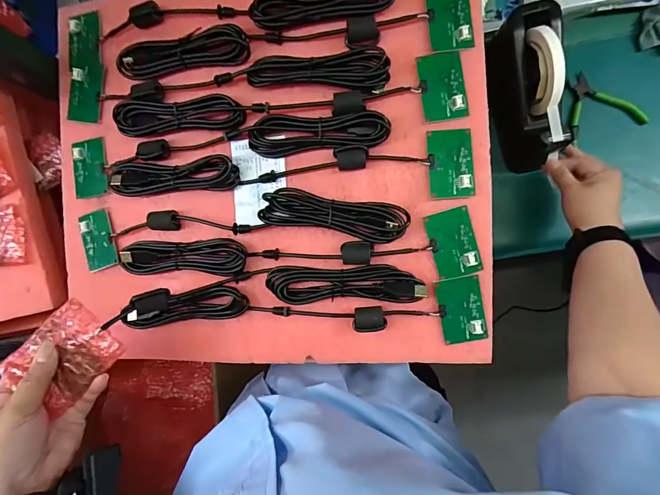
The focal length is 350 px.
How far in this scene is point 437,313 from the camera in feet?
1.203

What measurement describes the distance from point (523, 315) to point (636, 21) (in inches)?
32.76

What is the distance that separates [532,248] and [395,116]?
1.268ft

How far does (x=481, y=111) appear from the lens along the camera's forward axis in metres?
0.361

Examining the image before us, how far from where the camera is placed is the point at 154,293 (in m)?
0.353

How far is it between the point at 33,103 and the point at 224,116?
34.7cm

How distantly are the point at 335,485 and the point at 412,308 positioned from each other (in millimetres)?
214

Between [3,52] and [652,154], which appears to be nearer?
[3,52]

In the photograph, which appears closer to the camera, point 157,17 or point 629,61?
point 157,17

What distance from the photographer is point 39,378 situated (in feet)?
0.989

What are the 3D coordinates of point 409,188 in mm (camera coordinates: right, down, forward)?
(83, -61, 364)

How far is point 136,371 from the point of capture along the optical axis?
74.8 cm

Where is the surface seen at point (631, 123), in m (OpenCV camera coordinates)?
(0.446, -0.184, 0.521)

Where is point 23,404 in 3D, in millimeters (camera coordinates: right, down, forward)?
(-252, 129, 290)

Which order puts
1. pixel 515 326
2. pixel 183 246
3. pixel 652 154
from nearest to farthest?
pixel 183 246 < pixel 652 154 < pixel 515 326

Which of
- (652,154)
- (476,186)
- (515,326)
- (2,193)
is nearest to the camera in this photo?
(476,186)

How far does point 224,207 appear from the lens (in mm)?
396

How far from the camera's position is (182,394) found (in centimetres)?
74.8

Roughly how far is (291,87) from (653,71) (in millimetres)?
542

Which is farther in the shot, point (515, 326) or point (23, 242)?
point (515, 326)

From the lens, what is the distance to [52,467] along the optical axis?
0.952 ft

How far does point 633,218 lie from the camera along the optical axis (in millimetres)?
530

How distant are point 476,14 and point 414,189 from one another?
0.191m
